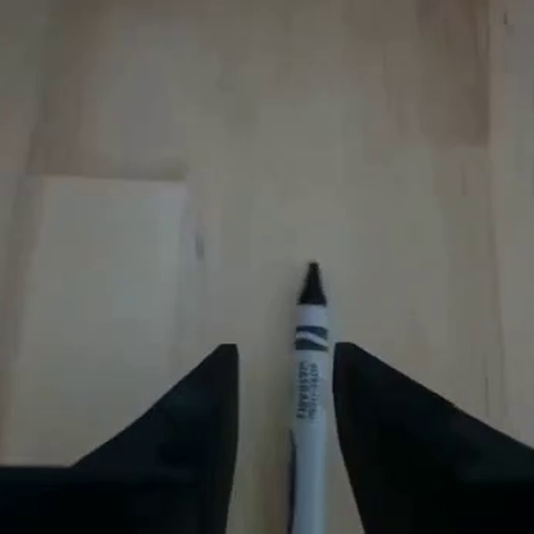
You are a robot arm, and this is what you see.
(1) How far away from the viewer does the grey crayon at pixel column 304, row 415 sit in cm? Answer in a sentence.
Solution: The z-distance from the camera to the grey crayon at pixel column 304, row 415 is 11.4 cm.
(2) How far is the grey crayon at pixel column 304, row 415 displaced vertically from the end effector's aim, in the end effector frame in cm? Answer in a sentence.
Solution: In the gripper's frame, the grey crayon at pixel column 304, row 415's up/down displacement from the approach line is 1.4 cm down.
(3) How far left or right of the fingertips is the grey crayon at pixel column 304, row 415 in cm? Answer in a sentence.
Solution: The left-right offset of the grey crayon at pixel column 304, row 415 with respect to the end effector is 0.4 cm right.
